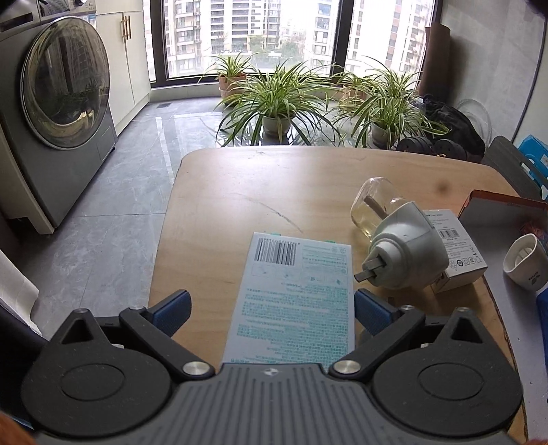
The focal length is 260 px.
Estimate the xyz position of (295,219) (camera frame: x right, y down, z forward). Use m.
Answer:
(0.016, -0.014, 0.230)

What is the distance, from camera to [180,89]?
1415 mm

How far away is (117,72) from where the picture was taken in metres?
0.893

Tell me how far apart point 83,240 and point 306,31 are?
1699mm

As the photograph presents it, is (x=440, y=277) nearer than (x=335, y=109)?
Yes

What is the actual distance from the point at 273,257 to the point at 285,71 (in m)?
1.091

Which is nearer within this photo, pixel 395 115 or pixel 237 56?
pixel 395 115

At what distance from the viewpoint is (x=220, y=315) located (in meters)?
0.166

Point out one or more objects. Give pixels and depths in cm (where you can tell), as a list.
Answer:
- light teal box (295,301)
- white carton (459,253): 17.8 cm
- glass bottle (371,205)
- wooden table (240,192): 25.2 cm

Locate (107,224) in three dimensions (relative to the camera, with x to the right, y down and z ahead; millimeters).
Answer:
(-549, -35, 696)

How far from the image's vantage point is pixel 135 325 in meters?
0.077

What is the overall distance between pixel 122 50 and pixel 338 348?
4.992 feet

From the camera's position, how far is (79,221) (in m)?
0.691

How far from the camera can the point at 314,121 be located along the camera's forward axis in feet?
3.405

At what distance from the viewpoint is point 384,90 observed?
1033 millimetres

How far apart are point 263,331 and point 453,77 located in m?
1.883

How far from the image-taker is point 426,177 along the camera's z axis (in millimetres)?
300

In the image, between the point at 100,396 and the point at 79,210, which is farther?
the point at 79,210
